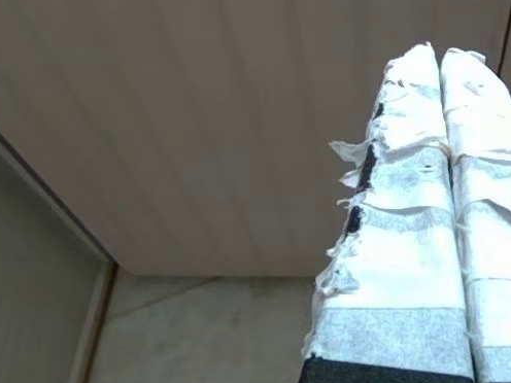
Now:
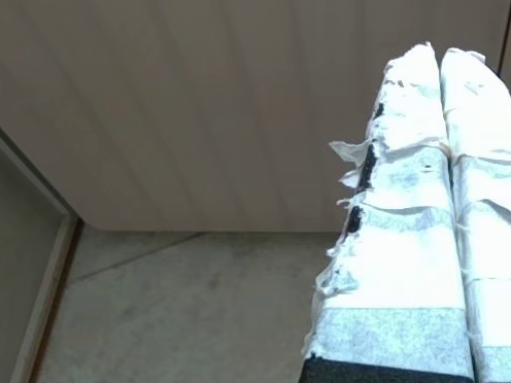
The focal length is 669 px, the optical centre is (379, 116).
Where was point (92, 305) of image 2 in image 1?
[127, 340]
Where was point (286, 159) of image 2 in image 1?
[302, 222]
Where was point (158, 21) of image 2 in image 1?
[200, 127]
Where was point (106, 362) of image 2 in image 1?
out of view
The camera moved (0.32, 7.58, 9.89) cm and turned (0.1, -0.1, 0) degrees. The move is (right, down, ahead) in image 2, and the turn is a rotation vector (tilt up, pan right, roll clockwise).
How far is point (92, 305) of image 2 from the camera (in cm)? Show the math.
Same point in image 1: (127, 340)
Lens distortion: small
Corrected for the turn = (127, 340) rotated by (-0.1, 0.1, 0) degrees = (128, 341)
Shift in x = 128 - 92 = 36 px
Pixels from centre = 128 - 379 = -251 px
Depth = (focal length * move right - pixels from centre * move ahead) / shift = (669 * 0.32 - (-251) * 9.89) / 36 = (214.08 - (-2482.39)) / 36 = 2696.47 / 36 = 74.9 cm
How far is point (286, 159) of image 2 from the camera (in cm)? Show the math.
Same point in image 1: (302, 222)
Lens distortion: small
Corrected for the turn = (302, 222) rotated by (-0.1, 0.1, 0) degrees = (303, 223)
Shift in y = 223 - 159 = 64 px
Pixels from centre = 223 - 116 = 107 px
Depth = (focal length * move down - pixels from centre * move ahead) / shift = (669 * 7.58 - 107 * 9.89) / 64 = (5071.02 - 1058.23) / 64 = 4012.79 / 64 = 62.7 cm
